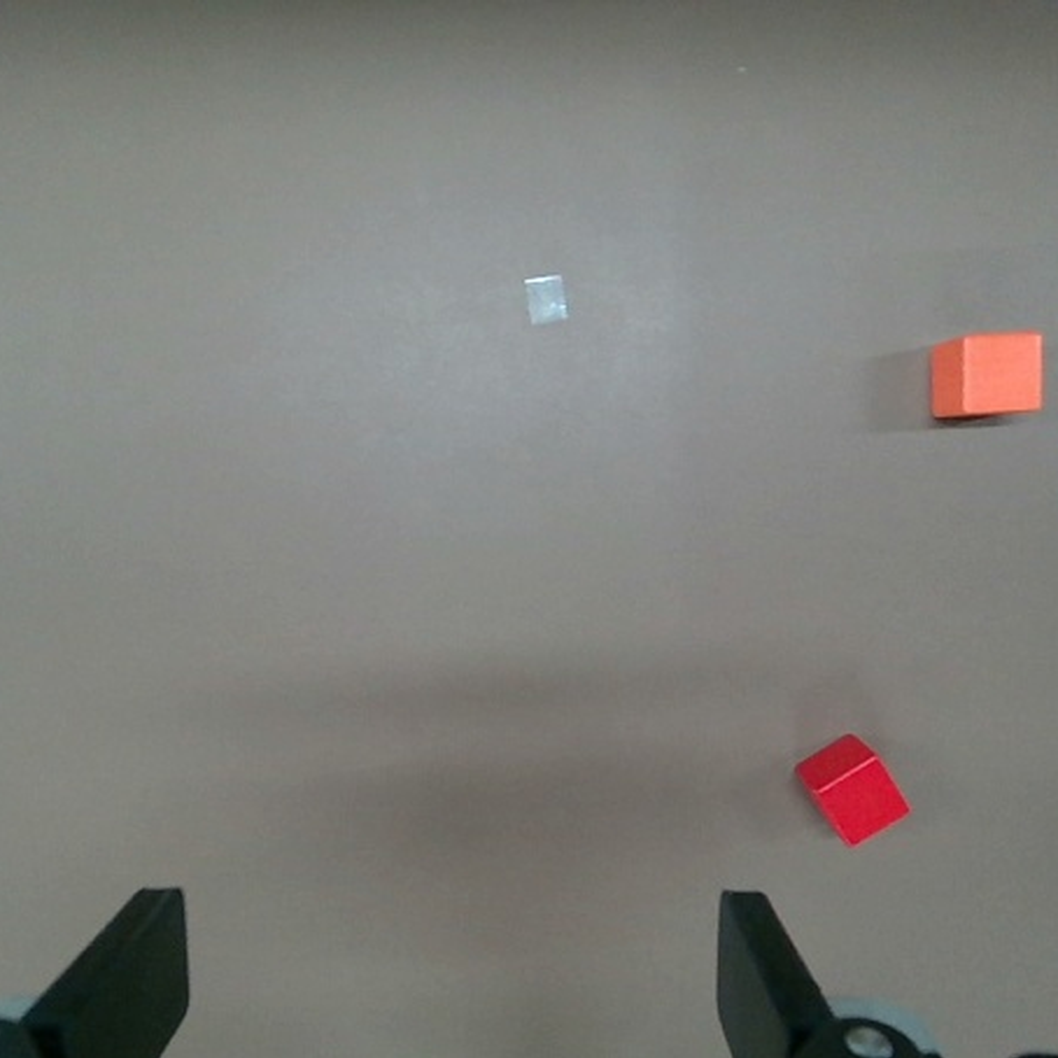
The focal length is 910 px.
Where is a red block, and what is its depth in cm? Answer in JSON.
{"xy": [849, 781], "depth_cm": 59.9}
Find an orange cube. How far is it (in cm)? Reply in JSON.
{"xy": [984, 374], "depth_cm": 56.6}
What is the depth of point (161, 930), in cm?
14.0
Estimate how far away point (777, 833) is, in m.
0.651
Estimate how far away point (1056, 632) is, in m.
0.633
